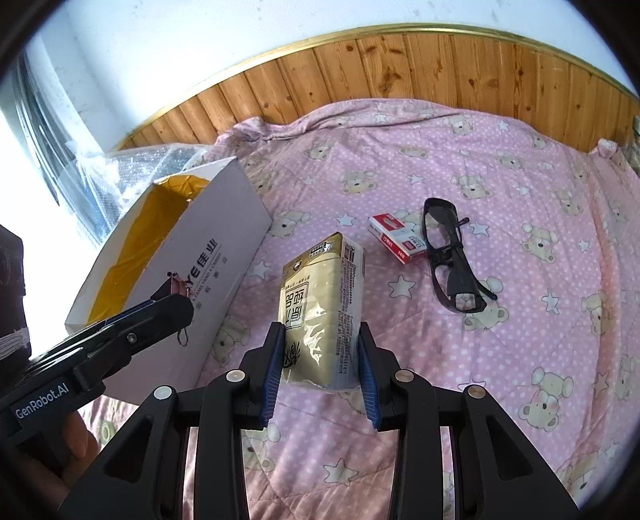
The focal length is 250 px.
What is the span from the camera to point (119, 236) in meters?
0.317

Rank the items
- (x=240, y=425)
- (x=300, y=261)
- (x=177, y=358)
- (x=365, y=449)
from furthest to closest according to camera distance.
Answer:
(x=177, y=358), (x=365, y=449), (x=300, y=261), (x=240, y=425)

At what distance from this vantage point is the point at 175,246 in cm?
21.5

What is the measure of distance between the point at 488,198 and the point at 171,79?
82.4 centimetres

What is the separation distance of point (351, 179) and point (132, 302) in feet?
1.129

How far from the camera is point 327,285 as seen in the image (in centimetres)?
10.8

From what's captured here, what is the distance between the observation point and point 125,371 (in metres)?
0.157

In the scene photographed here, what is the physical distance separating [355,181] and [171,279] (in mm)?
319

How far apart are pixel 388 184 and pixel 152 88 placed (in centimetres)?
78.6

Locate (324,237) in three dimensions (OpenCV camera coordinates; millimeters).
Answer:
(9, -36, 318)

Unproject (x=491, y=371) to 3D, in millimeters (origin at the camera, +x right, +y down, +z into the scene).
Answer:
(153, 93, 161)

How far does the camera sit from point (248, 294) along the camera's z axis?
29.8cm

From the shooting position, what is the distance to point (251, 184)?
0.307 metres

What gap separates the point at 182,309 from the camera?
11.4cm

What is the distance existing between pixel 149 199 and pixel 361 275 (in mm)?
425

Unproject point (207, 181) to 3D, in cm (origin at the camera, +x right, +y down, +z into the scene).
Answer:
(-16.5, -12.5, 32.8)

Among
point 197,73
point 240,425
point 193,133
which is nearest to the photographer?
point 240,425

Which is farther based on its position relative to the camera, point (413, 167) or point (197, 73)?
point (197, 73)

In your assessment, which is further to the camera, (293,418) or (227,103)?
(227,103)

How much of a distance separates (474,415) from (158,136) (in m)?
1.023

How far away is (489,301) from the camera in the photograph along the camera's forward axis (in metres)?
0.200

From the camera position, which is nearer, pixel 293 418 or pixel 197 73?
pixel 293 418

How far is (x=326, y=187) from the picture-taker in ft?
1.258
